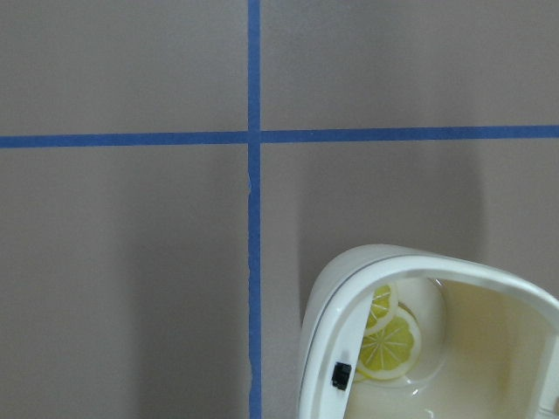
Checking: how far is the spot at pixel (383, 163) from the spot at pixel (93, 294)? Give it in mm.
approx 261 millimeters
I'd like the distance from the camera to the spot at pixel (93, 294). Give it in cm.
33.4 centimeters or so.
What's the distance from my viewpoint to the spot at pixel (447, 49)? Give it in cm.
32.4 centimeters or so.
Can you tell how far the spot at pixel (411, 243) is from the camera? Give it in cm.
32.5 centimeters, roughly.
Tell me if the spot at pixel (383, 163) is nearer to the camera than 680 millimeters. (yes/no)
yes
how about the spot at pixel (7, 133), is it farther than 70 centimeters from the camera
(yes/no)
no
